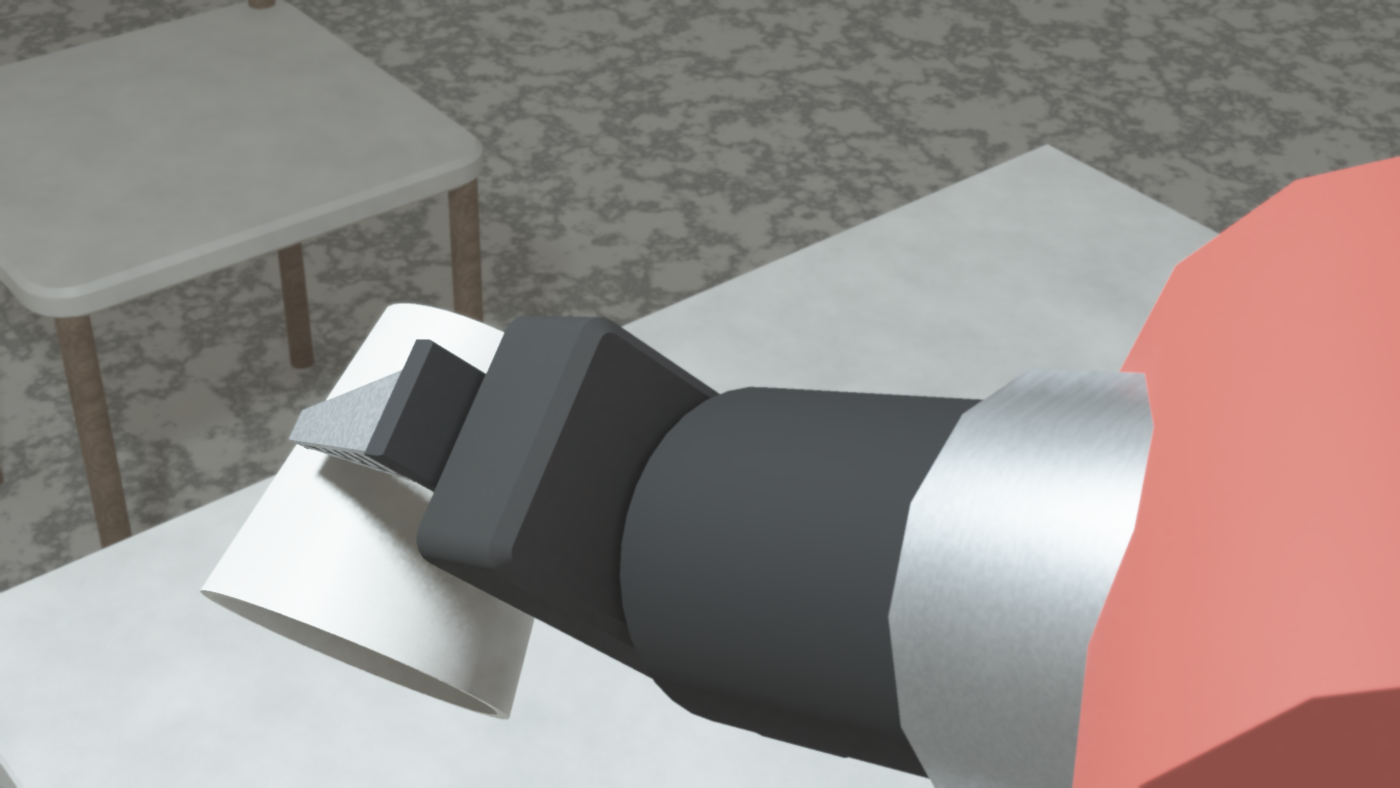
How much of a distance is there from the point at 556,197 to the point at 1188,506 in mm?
2337

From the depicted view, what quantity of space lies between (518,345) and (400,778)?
0.508m

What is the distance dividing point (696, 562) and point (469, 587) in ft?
0.345

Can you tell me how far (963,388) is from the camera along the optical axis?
105.9 cm

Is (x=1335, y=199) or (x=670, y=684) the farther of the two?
(x=670, y=684)

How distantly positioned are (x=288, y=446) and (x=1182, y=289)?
1.879 m

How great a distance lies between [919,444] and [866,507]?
13mm

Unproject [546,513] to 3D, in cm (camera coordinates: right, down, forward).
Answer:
(-2.7, 2.1, 32.5)

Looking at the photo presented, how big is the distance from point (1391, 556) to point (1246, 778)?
2.9 centimetres

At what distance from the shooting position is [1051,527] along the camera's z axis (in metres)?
0.256

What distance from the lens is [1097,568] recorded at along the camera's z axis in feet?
0.816

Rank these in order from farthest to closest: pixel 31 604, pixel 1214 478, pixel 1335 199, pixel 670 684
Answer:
pixel 31 604 > pixel 670 684 > pixel 1335 199 > pixel 1214 478

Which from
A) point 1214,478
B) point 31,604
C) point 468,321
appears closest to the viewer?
point 1214,478

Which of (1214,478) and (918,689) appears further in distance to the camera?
(918,689)

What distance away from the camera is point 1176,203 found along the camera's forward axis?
2.583m

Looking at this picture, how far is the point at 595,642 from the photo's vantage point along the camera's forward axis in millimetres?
356

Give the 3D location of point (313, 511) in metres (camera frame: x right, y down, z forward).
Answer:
(-0.085, 0.026, 0.408)

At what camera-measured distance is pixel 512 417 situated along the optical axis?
33.4 cm

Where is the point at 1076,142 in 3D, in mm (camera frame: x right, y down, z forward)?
(552, -369, 2716)

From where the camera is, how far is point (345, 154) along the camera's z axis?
66.29 inches

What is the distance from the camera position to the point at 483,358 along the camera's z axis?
0.422 metres

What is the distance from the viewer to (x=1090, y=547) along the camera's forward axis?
25.0 centimetres
